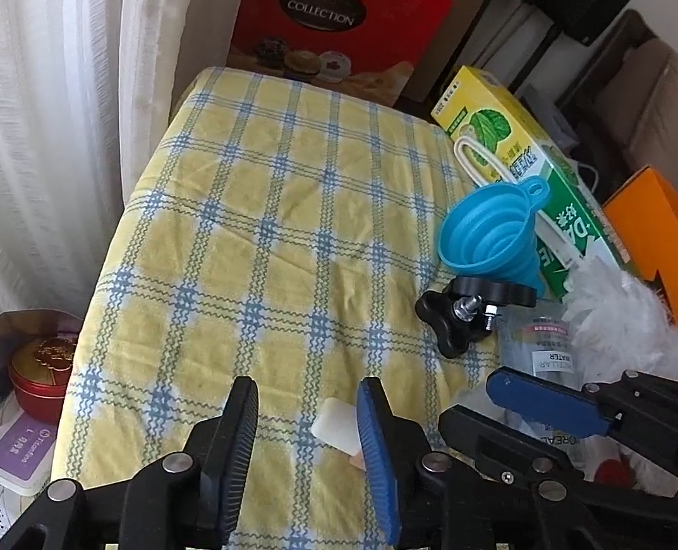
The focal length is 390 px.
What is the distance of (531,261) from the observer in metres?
0.196

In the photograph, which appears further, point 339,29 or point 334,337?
point 339,29

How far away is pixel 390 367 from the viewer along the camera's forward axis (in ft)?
0.567

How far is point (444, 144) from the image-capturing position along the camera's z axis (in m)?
0.288

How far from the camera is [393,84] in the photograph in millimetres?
552

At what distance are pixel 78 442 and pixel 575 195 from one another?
30.1cm

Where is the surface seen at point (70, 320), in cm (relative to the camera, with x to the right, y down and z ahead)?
(-28.3, 4.6, 34.1)

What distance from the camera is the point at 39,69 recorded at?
0.170 meters

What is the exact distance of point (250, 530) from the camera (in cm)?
11.9

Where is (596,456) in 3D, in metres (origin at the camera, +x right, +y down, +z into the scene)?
(0.154, 0.103, 0.174)

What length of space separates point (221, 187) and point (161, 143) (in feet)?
0.179

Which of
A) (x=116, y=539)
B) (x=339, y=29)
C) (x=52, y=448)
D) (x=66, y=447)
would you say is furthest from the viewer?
(x=339, y=29)

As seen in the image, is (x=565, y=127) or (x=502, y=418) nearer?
(x=502, y=418)

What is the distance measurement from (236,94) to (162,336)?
173mm

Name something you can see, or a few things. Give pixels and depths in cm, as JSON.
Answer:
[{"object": "blue funnel", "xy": [488, 232], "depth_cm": 21.7}, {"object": "yellow checked counter", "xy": [283, 187], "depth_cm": 20.6}]

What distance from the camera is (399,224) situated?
222 millimetres

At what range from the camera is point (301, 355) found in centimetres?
16.1

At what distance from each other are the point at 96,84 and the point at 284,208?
0.173 m
